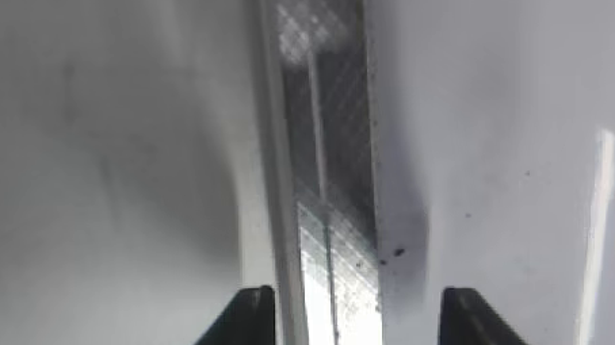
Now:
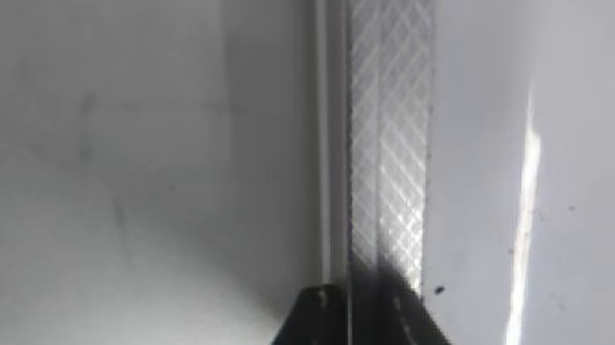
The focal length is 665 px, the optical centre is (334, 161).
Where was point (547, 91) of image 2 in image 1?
[536, 64]
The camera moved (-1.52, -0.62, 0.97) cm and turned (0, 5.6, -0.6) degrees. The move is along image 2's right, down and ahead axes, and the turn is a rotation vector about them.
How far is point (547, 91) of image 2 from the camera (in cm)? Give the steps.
Match in image 1: (536, 64)
Lens distortion: small
Corrected for the turn = (536, 64) rotated by (0, -5.6, 0.6) degrees = (468, 68)
Shift in x = 468 - 547 = -79 px
Pixels from centre = 468 - 334 = 134 px
Depth = (focal length · move right - pixels from centre · move ahead) / shift = (665 · (-1.52) - 134 · 0.97) / (-79) = (-1010.8 - 129.98) / (-79) = -1140.78 / (-79) = 14.4 cm
